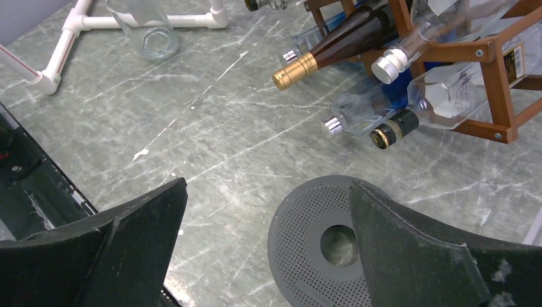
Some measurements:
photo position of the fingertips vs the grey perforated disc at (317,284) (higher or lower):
higher
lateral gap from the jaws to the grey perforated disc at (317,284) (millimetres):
right: 59
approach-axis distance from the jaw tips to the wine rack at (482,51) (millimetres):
185
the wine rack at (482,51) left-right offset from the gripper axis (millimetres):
right: 222
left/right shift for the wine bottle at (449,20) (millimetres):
right: 204
